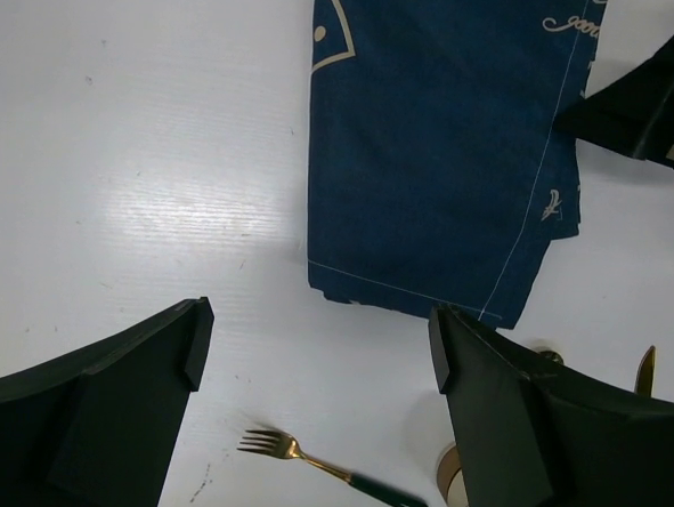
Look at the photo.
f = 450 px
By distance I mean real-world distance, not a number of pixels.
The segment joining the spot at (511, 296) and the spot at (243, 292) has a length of 24.0 cm.
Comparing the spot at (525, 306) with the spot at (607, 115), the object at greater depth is the spot at (525, 306).
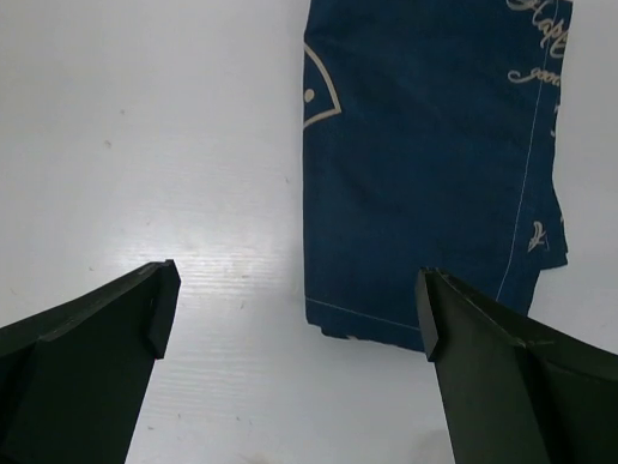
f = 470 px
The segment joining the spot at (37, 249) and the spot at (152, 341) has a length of 34.9 cm.
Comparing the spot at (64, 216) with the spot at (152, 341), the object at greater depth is the spot at (64, 216).
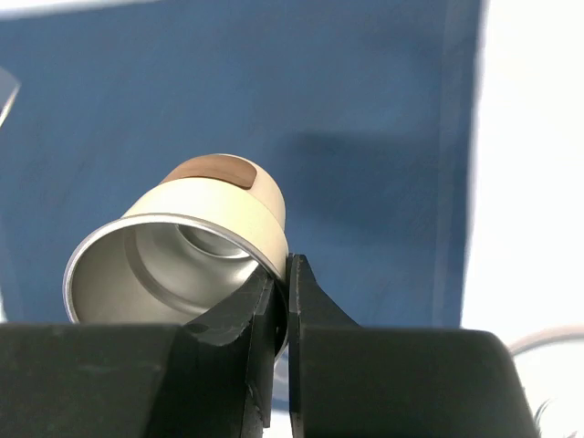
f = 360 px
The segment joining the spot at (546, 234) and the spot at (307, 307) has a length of 24.3 cm.
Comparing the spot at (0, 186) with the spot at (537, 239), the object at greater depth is the spot at (0, 186).
